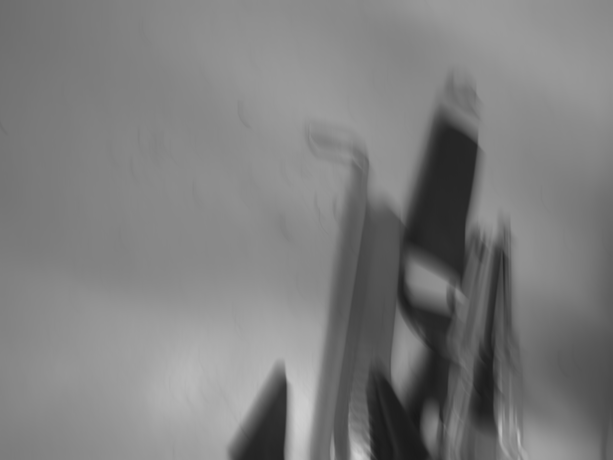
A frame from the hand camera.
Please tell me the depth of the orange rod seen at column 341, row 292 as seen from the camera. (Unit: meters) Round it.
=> 0.16
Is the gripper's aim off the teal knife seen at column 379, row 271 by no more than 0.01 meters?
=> no
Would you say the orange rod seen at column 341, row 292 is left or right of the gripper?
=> right
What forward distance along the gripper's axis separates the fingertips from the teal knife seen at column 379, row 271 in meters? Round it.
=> 0.08
